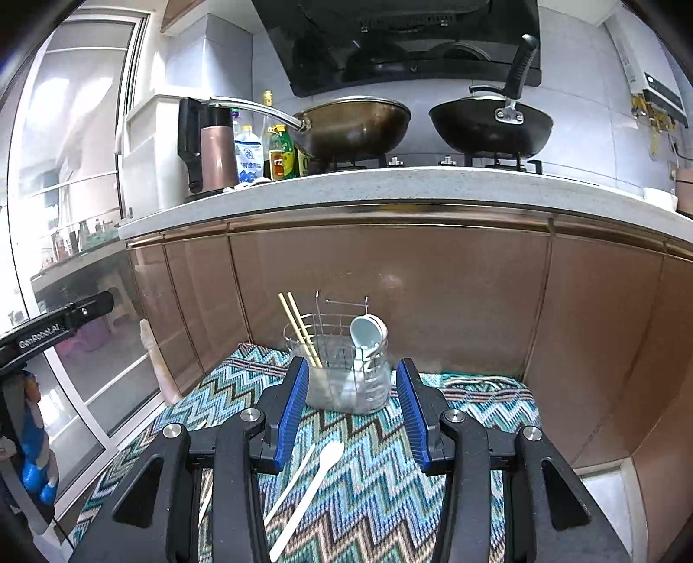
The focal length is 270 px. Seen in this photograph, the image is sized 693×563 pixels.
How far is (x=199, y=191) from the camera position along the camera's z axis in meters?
0.509

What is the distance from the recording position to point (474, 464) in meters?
0.053

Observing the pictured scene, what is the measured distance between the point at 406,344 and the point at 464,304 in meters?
0.123

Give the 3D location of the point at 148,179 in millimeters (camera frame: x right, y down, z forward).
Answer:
(-532, -305, 496)

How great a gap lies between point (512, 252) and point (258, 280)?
443 millimetres

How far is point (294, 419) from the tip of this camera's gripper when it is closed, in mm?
51

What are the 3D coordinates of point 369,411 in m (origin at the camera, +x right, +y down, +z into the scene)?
(0.026, 0.172, 0.372)

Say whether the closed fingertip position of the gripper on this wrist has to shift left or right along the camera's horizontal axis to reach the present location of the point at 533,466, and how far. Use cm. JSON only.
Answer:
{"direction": "right", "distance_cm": 4.8}

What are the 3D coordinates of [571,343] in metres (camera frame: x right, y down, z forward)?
(0.386, 0.083, 0.346)

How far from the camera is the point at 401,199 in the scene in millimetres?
356

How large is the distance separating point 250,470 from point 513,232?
390 mm

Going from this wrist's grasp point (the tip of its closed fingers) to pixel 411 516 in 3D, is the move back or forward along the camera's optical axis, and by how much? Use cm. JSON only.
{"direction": "forward", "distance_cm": 8.7}

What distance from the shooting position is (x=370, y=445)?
0.321m

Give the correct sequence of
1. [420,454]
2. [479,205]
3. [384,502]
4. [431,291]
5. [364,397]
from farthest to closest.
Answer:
1. [431,291]
2. [364,397]
3. [479,205]
4. [384,502]
5. [420,454]

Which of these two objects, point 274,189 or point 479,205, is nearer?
point 479,205

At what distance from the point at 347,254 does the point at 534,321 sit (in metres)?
0.326

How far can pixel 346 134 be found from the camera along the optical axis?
0.527 meters

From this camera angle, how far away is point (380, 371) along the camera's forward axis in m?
0.354

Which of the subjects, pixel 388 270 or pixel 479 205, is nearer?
pixel 479 205

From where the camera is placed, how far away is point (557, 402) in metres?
0.394

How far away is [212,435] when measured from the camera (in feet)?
0.223

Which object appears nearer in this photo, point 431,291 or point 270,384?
point 431,291

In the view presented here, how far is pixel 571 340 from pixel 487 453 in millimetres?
451

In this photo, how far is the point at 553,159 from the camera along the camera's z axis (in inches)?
25.06

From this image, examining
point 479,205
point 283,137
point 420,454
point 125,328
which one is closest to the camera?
point 420,454

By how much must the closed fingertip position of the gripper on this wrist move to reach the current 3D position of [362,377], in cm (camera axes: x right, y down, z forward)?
(1.3, 7.2, 21.6)

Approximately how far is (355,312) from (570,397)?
48.2 centimetres
